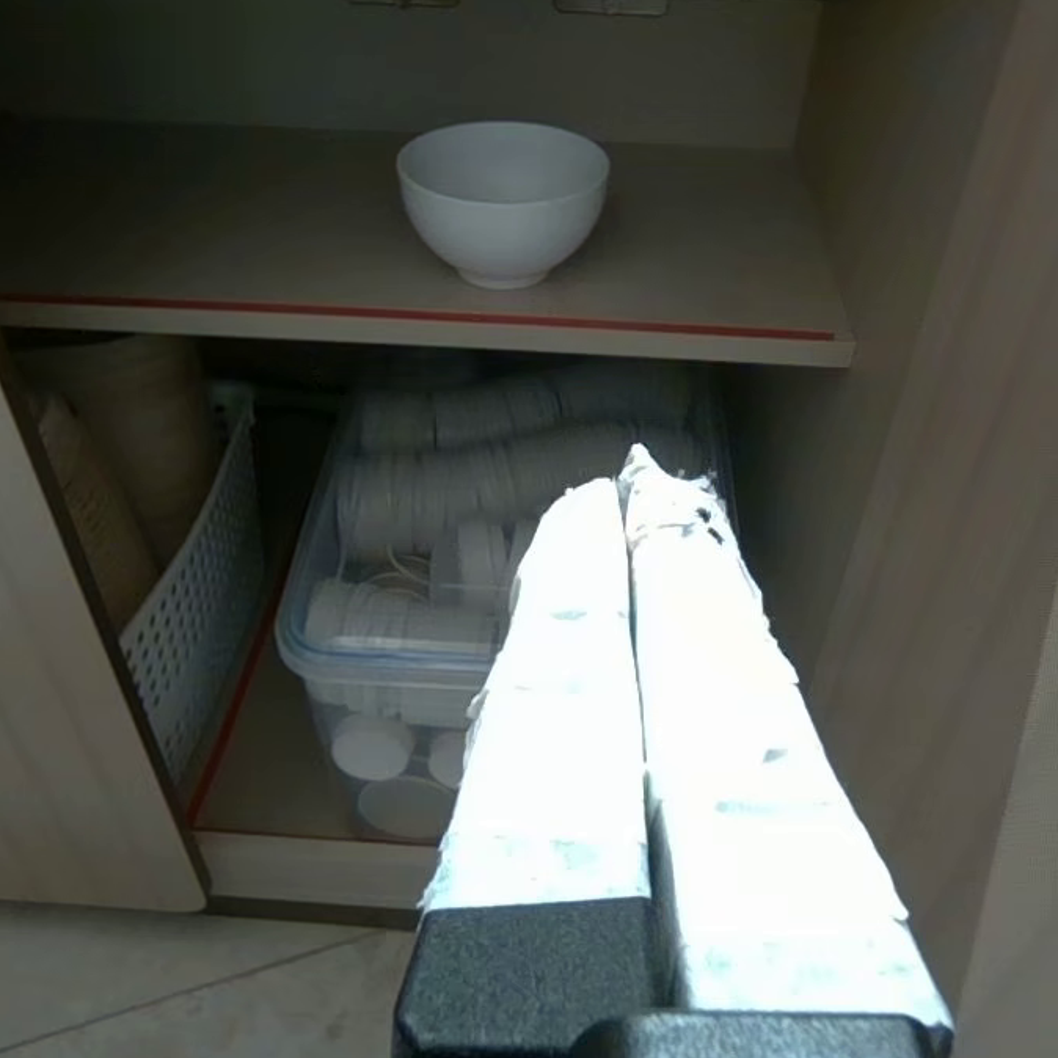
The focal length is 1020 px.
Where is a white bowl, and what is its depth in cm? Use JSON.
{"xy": [512, 168], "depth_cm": 59.8}
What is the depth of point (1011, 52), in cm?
34.3
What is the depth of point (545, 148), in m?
0.590
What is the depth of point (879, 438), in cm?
47.7
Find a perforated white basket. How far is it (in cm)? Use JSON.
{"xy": [198, 612], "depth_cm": 78.7}
